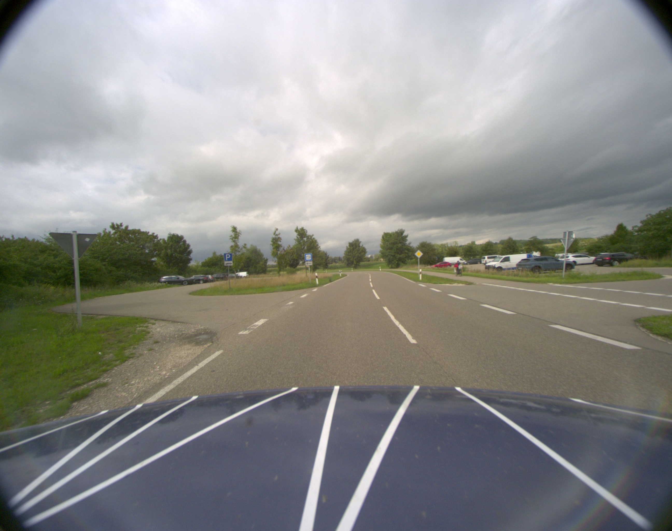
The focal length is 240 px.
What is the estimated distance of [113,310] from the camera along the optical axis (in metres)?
11.6

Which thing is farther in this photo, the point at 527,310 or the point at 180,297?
the point at 180,297

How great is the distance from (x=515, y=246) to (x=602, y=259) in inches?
1988

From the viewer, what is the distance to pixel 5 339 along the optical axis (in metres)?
6.91

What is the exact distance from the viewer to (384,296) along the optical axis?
1242 centimetres

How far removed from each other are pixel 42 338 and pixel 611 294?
2033 centimetres

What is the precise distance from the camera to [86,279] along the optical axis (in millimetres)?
22077

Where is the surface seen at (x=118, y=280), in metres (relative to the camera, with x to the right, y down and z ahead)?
(-27.39, 1.61, 29.50)

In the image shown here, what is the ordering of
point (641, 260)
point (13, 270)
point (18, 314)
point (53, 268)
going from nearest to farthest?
point (18, 314)
point (13, 270)
point (53, 268)
point (641, 260)

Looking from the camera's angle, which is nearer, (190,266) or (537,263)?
(537,263)

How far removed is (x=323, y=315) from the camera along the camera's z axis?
7.86m

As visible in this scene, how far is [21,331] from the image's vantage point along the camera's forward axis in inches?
301

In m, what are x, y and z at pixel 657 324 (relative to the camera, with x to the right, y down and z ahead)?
(7.77, 1.36, 5.72)

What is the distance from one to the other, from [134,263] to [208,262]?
107 ft

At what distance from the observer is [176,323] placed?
24.9 feet

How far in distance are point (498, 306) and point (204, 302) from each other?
553 inches

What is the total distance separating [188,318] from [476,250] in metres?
69.1

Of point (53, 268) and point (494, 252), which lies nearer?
point (53, 268)

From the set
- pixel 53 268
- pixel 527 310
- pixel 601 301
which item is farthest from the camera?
pixel 53 268

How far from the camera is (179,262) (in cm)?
5094

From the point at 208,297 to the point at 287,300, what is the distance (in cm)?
713

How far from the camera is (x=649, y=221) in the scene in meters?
22.7

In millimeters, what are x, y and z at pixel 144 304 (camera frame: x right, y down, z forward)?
(-10990, 2078, 13422)
